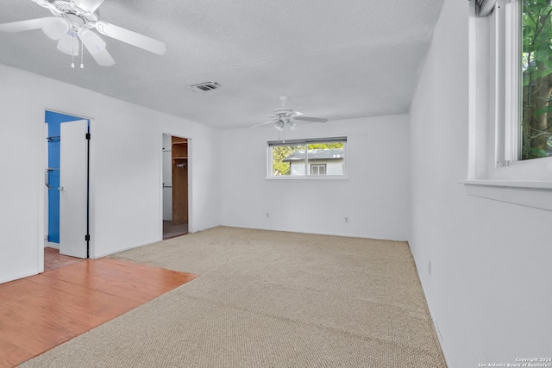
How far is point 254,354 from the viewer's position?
5.29ft

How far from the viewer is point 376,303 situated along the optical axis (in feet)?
7.47

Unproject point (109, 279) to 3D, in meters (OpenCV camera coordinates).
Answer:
(-1.86, 1.07, 2.87)

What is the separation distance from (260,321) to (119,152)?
338cm

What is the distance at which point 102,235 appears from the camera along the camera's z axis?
3674 mm

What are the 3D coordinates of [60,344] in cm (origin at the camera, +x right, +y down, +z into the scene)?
(-146, 109, 174)

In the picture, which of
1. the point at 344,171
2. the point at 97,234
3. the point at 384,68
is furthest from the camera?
the point at 344,171

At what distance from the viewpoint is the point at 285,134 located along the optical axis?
564 cm

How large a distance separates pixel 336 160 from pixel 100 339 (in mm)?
4623

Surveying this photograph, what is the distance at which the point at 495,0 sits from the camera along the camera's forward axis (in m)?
1.02

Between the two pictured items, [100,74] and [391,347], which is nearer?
[391,347]

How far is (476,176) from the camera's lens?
3.69 feet

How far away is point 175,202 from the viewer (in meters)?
6.75

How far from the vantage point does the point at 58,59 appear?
264 cm

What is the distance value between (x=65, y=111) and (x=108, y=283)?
2.28 meters

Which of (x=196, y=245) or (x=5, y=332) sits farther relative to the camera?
(x=196, y=245)

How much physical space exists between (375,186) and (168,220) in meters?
5.44

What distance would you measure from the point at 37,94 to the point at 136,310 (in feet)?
9.21

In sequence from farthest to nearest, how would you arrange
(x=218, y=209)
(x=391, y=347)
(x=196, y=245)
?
1. (x=218, y=209)
2. (x=196, y=245)
3. (x=391, y=347)

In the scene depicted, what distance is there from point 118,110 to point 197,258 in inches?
101

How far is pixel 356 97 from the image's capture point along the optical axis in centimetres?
383

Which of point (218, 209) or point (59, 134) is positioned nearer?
point (59, 134)

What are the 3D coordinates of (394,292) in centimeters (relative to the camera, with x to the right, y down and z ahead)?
(115, 106, 250)
